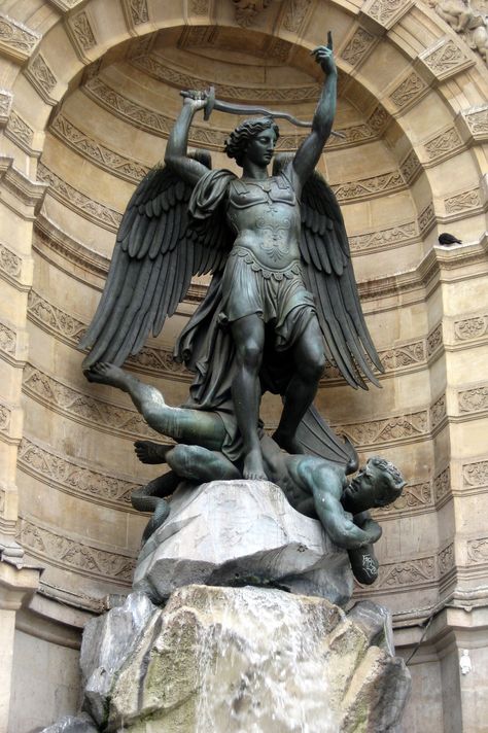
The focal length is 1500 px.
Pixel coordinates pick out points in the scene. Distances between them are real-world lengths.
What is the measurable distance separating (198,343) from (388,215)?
2440 mm

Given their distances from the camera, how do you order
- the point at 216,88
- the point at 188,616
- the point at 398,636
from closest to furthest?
the point at 188,616 → the point at 398,636 → the point at 216,88

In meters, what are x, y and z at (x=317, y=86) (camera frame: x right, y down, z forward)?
(0.60, -2.26, 12.16)

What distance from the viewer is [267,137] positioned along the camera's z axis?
10.1m

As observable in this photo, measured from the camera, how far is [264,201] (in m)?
9.96

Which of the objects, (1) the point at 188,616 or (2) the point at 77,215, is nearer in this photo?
(1) the point at 188,616

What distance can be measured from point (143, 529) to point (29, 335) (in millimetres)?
1585

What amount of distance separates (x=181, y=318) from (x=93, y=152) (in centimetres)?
148

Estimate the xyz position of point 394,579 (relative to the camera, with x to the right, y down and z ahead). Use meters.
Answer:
(1.05, 1.48, 10.45)

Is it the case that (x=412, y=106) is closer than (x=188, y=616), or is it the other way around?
(x=188, y=616)

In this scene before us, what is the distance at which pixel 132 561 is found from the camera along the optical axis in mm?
10414

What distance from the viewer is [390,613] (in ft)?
32.6

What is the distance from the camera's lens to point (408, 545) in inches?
415

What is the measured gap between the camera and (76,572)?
1013 centimetres

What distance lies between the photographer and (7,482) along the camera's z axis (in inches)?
370

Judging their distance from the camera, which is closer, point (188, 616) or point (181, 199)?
point (188, 616)

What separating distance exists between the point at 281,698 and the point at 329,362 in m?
3.41

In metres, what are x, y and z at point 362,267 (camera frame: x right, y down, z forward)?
(0.93, -0.78, 11.73)

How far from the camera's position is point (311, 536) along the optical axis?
9000mm

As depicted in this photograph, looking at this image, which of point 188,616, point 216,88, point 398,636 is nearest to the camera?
point 188,616

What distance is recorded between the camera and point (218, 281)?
401 inches

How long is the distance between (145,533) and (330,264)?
99.9 inches

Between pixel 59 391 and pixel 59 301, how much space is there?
74 cm
